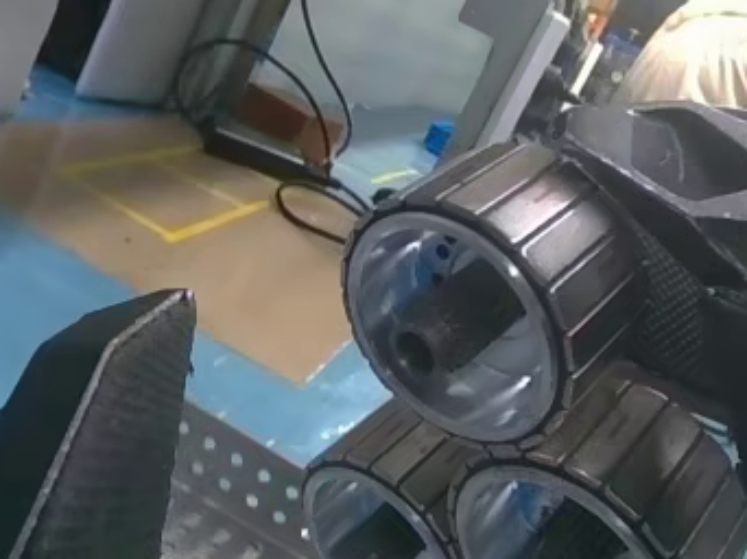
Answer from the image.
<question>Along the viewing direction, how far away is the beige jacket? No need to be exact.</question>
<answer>1325 mm</answer>
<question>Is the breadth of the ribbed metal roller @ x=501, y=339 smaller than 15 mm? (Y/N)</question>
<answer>N</answer>
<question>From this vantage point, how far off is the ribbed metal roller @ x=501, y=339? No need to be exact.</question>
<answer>107 mm</answer>
